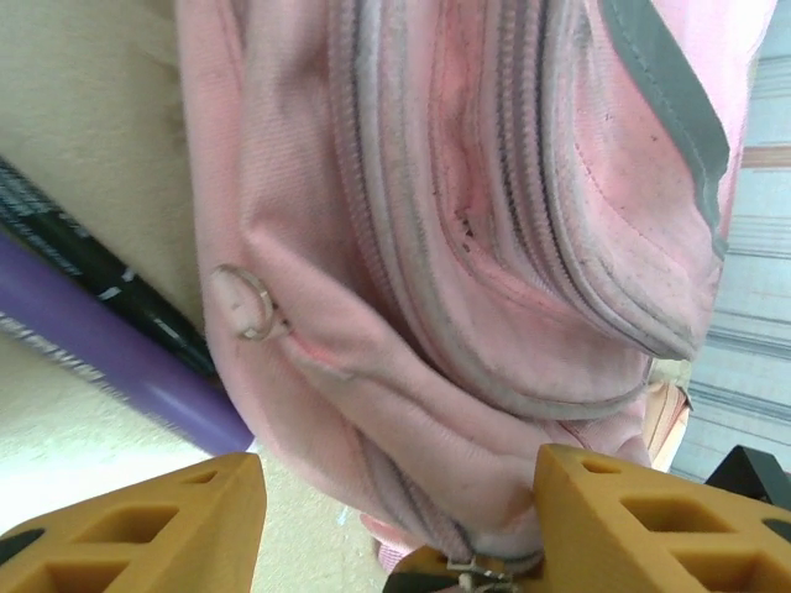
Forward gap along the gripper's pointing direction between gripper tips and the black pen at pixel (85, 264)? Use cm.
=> For the fingertips to be even with the black pen at pixel (85, 264), the arm must advance 2.5 cm.
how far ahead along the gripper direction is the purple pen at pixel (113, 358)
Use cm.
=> The remaining forward travel before the fingers are even with the purple pen at pixel (113, 358) is 1.9 cm.
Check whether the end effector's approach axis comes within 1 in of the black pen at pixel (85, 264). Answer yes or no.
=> no
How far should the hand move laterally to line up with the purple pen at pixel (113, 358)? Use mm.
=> The sideways correction needed to align the end effector with the purple pen at pixel (113, 358) is 63 mm to the left.
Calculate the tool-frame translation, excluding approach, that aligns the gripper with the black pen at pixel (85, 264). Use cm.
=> The alignment correction needed for the black pen at pixel (85, 264) in the end effector's frame is 6.7 cm to the left and 3.3 cm up.
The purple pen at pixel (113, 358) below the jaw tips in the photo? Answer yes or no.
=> No.
